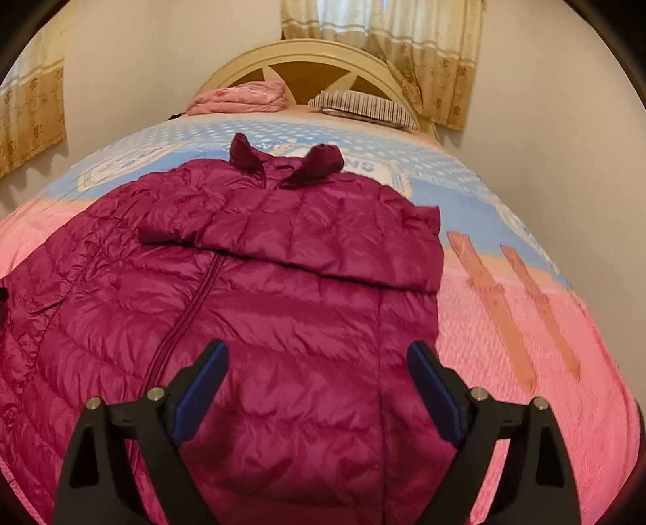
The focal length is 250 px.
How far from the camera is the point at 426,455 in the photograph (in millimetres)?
109

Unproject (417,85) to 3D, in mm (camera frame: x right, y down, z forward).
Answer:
(701, -1301, 1223)

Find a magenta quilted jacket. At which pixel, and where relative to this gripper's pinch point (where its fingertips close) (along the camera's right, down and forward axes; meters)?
(283, 290), offset (-0.026, -0.024, 0.060)

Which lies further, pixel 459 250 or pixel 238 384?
pixel 459 250

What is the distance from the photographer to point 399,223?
274 millimetres

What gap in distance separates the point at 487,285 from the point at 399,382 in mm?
212

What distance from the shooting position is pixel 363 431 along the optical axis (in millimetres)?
120

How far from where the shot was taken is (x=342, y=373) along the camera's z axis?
145 millimetres

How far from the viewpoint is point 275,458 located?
105 mm

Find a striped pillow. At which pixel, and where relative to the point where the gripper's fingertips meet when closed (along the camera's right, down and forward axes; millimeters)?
[363, 105], offset (277, -1010, 1028)

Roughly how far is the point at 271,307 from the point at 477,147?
80.95 inches

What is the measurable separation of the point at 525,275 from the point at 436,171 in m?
0.449

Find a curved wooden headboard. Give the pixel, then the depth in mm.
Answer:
[307,64], 1232 mm

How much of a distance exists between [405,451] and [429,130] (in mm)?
1876

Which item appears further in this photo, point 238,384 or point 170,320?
point 170,320

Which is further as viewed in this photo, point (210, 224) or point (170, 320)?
point (210, 224)

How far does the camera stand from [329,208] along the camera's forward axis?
0.934ft

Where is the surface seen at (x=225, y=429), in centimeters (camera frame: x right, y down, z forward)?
(-5.1, 8.7, 11.2)

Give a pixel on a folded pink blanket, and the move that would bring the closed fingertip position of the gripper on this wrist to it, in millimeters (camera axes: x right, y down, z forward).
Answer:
[242,97], offset (-410, -1038, 956)

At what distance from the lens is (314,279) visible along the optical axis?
20.3 centimetres

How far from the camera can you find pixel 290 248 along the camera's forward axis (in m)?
0.221
